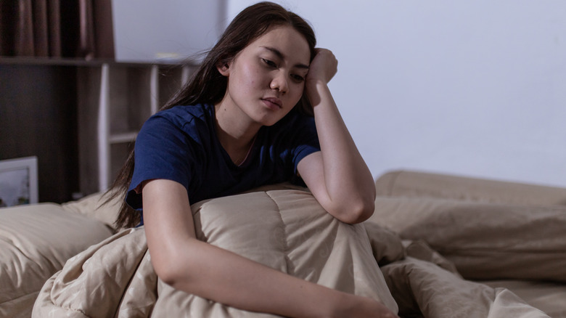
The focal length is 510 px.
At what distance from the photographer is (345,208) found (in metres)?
1.09

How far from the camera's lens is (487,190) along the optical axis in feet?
6.75

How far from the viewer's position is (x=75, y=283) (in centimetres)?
93

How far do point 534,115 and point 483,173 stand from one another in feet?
1.30

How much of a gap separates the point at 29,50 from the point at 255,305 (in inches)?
68.7

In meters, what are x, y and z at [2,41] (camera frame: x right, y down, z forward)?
(-1.13, -0.47, 2.07)

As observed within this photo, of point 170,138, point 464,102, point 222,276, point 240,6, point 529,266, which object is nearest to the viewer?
point 222,276

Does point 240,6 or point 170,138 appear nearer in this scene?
point 170,138

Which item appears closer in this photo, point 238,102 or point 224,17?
point 238,102

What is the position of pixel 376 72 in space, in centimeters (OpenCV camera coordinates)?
(55, -51, 301)

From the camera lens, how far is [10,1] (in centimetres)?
207

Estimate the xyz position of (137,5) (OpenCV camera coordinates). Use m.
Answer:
(-0.86, -0.90, 3.03)

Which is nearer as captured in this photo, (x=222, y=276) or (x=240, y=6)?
(x=222, y=276)

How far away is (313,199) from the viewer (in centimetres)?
114

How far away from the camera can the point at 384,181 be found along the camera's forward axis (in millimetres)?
2344

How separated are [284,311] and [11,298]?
644 mm

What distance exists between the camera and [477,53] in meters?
2.67

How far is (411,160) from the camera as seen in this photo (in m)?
2.96

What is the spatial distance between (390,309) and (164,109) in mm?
731

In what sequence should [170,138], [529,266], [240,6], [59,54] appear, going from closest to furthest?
[170,138] < [529,266] < [59,54] < [240,6]

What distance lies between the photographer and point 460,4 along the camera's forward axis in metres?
2.69

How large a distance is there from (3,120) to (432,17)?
2.15 metres

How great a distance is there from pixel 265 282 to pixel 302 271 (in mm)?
90
